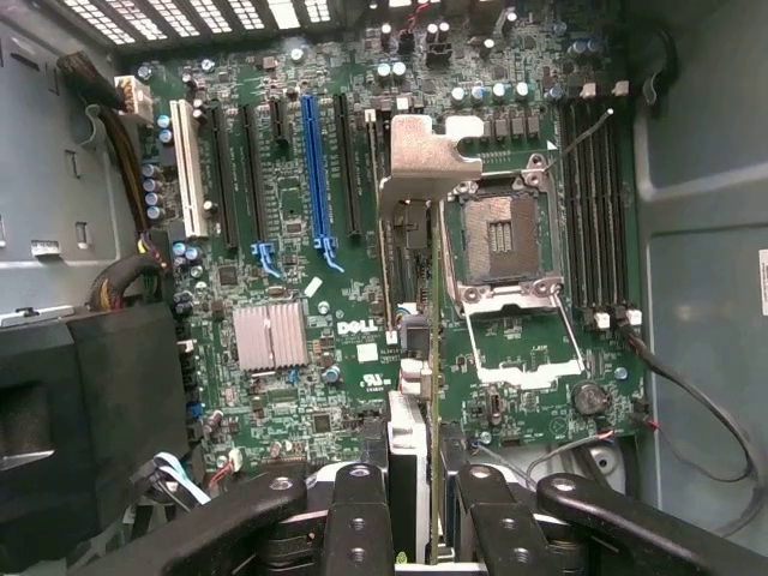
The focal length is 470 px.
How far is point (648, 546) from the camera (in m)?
0.083
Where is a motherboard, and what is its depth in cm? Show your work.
Location: (303, 294)
Edge pixels: (175, 254), (634, 208)
Size in the image = sqrt((634 - 175)^2 + (254 - 208)^2) = 461 px
Actual size: about 30.3 cm
Depth = focal length * actual size / size in the image = 470 * 30.3 / 461 = 30.9 cm
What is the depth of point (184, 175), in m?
0.297
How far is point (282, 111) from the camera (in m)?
0.302
